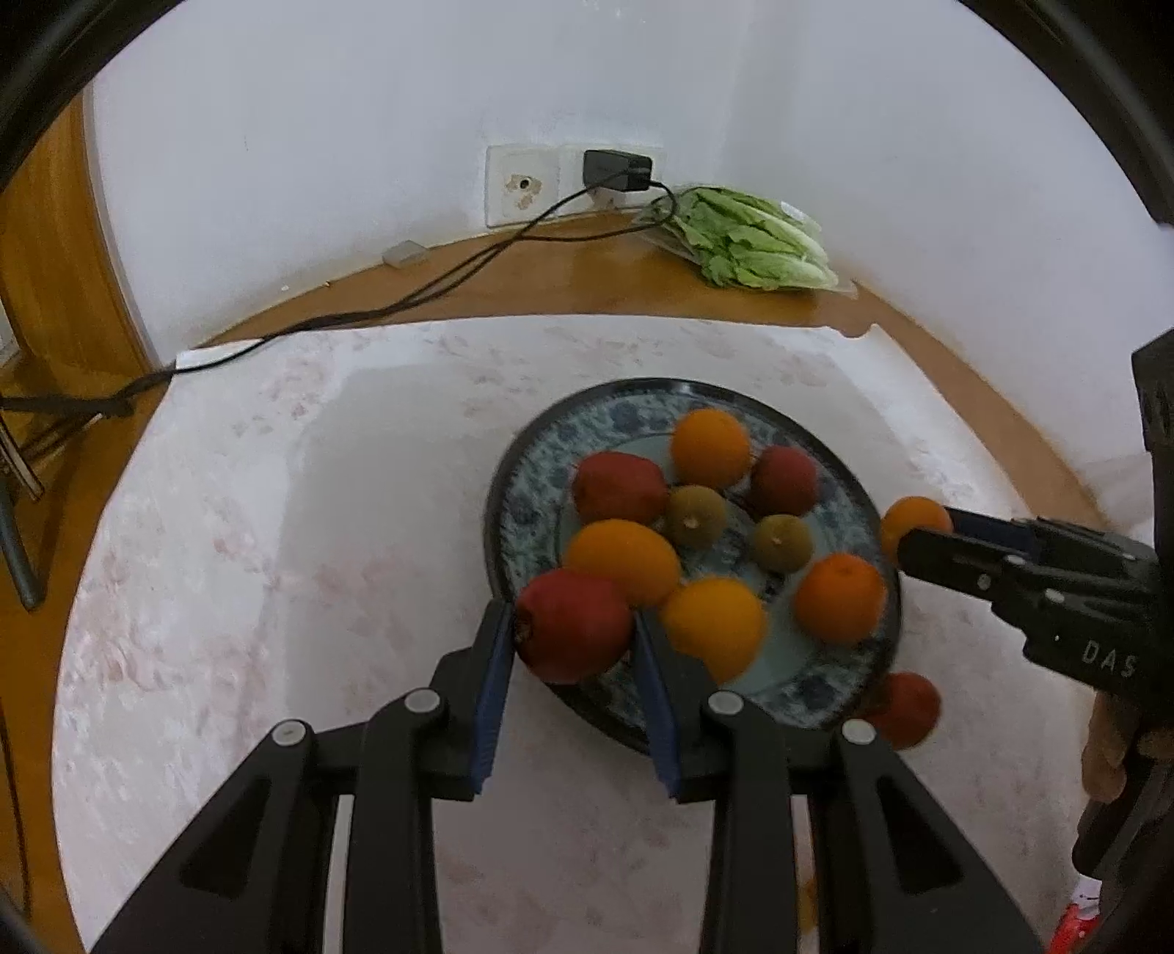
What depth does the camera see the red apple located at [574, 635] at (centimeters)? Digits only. 10.5
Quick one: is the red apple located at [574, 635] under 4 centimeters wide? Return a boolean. True
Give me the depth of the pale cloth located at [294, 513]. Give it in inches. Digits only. 6.6
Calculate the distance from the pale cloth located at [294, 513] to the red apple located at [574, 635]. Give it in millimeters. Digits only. 136
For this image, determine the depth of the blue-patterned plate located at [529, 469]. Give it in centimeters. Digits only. 17.5
